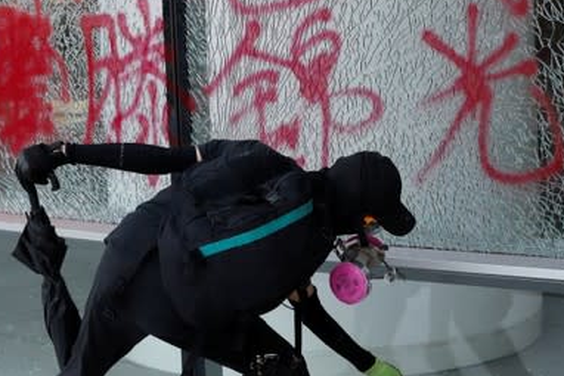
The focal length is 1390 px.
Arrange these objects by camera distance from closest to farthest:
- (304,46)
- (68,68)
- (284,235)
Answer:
1. (284,235)
2. (304,46)
3. (68,68)

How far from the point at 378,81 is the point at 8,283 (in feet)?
7.73

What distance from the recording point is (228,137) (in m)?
5.25

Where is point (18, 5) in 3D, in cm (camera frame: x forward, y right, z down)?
(606, -114, -79)

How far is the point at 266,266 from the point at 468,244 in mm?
963

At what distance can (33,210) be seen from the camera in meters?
4.48

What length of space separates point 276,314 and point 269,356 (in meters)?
1.26

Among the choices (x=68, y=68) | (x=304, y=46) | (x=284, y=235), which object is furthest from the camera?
(x=68, y=68)

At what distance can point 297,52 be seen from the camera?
4969 mm

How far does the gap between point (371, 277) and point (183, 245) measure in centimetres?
88

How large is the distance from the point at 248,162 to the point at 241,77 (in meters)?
1.18

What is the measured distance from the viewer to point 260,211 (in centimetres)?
392

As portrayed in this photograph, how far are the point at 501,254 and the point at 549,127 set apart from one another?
0.46 m

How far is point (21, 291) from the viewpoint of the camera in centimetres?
626

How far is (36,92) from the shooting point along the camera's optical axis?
6.02 meters

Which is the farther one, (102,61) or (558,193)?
(102,61)

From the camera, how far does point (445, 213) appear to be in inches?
182

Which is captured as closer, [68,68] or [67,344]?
[67,344]

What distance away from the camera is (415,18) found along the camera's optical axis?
4.64 meters

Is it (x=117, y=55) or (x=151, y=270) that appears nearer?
(x=151, y=270)

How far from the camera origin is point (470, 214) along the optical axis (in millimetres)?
4566

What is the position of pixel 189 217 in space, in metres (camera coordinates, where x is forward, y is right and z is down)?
(3.97, -0.26, 0.08)

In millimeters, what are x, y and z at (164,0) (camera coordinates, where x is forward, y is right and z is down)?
(5328, -447, -715)
